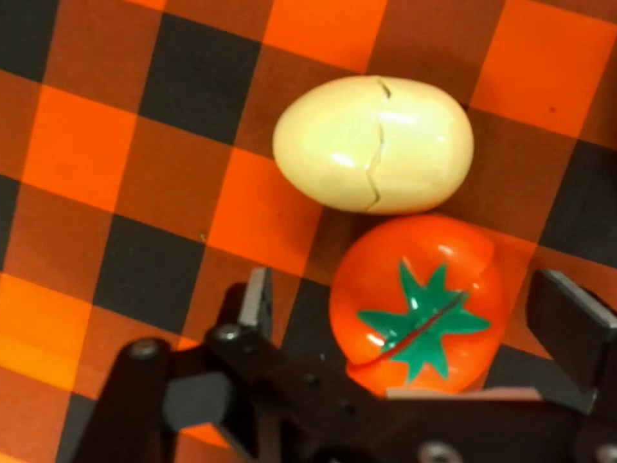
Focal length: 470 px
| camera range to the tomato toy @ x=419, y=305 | 0.144 metres |
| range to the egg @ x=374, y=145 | 0.140 metres |
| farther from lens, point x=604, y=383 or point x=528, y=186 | point x=528, y=186 |
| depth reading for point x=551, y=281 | 0.145 metres |
